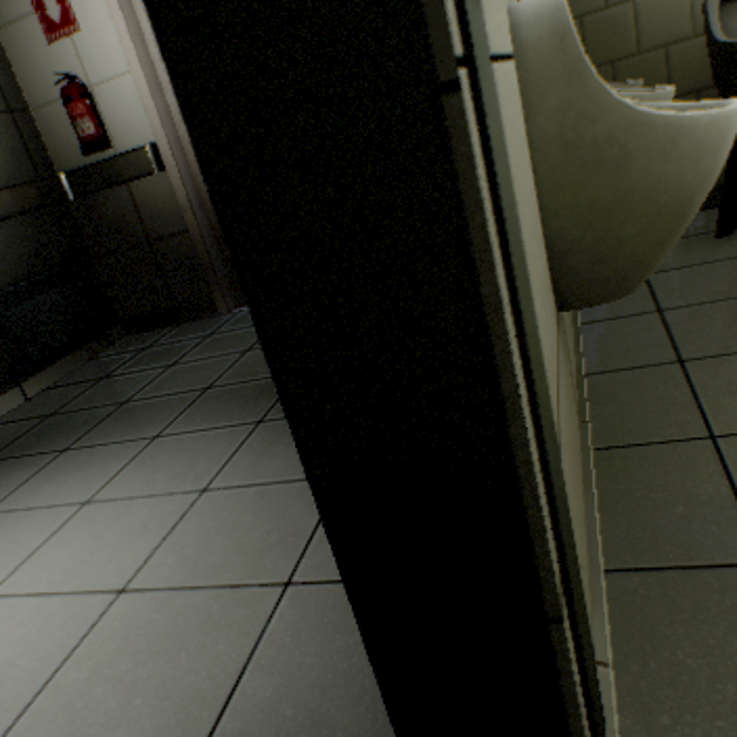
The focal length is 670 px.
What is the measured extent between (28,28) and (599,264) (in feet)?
14.5

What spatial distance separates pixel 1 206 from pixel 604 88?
3.94m

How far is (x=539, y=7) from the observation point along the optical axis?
1.15m

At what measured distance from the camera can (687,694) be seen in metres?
1.05

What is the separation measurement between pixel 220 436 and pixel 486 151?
2200mm

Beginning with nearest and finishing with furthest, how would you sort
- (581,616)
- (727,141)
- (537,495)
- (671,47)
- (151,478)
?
(537,495)
(581,616)
(727,141)
(151,478)
(671,47)

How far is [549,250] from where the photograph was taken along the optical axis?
130 centimetres

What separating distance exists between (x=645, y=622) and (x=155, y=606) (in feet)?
3.72

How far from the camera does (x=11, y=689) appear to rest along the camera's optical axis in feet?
4.79

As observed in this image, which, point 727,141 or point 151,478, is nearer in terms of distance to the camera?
point 727,141

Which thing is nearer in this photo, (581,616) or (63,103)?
(581,616)

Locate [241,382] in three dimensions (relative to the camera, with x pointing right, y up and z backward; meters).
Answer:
(-0.61, -0.08, -3.18)

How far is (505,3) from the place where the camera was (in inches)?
45.9

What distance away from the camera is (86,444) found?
2928mm

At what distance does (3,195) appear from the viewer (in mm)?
4085

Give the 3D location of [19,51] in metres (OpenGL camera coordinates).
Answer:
(-2.25, 2.02, -4.38)

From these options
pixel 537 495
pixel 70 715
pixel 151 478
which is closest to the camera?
pixel 537 495

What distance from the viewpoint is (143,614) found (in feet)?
5.28

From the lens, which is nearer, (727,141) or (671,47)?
(727,141)

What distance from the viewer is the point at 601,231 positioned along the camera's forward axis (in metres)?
1.26

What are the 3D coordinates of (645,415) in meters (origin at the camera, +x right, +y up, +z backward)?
(0.77, -0.14, -1.90)

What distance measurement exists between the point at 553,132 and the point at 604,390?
111 centimetres

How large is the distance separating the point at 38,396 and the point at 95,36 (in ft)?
7.37
